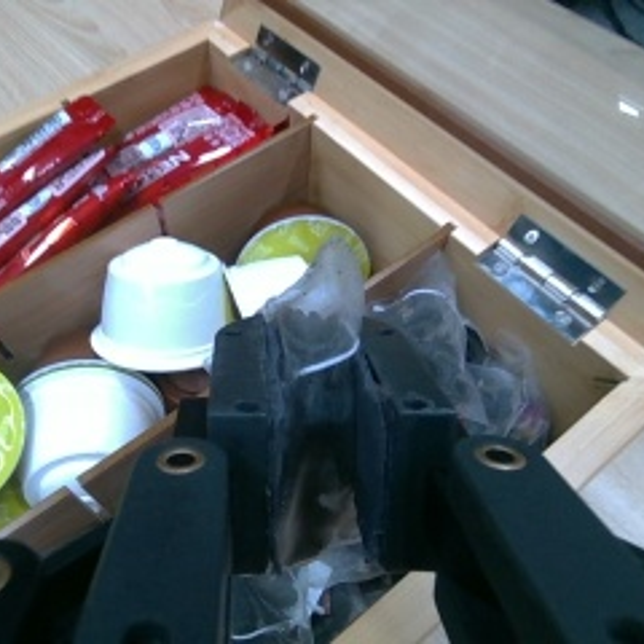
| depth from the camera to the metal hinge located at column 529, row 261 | 18.1cm |
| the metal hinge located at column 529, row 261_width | 2.1cm |
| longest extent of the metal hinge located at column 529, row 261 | 3.6cm |
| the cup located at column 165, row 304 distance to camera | 18.2cm |
